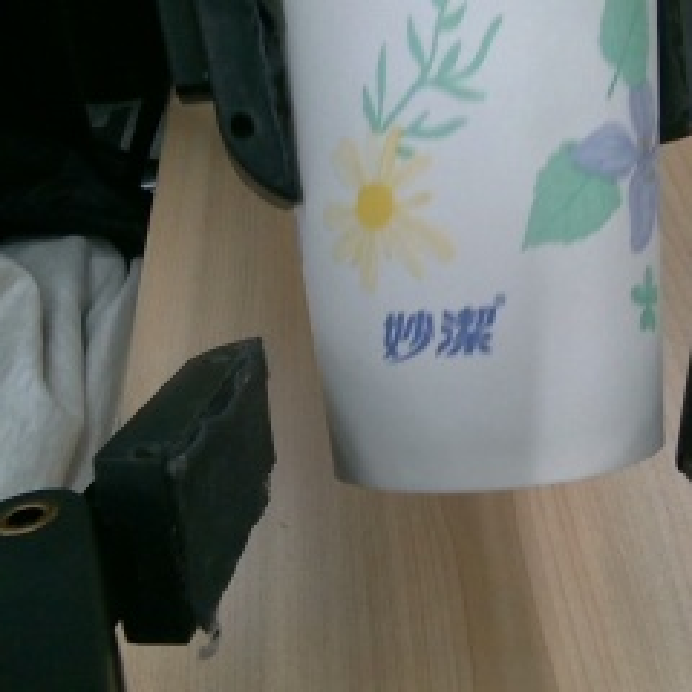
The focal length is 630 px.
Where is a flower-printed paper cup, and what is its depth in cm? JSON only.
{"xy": [474, 102], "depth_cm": 9.1}
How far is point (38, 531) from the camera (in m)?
0.06
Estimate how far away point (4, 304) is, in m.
0.23
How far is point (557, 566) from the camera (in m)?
0.18
